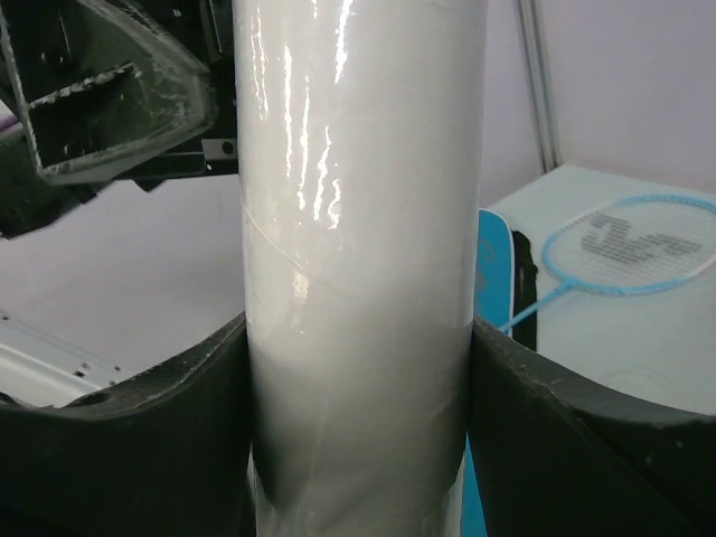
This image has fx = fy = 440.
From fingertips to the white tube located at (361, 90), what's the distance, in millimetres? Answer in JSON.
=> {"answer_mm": 82}
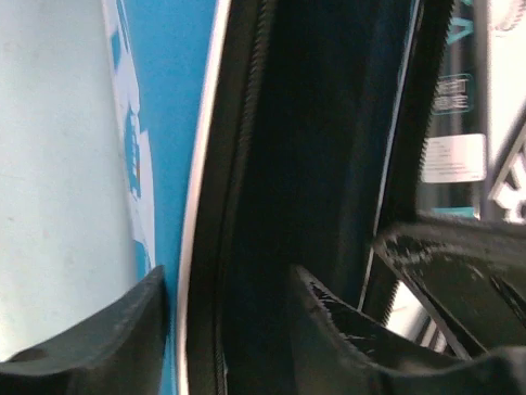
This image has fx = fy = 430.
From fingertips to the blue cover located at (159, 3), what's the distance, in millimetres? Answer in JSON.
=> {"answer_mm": 91}
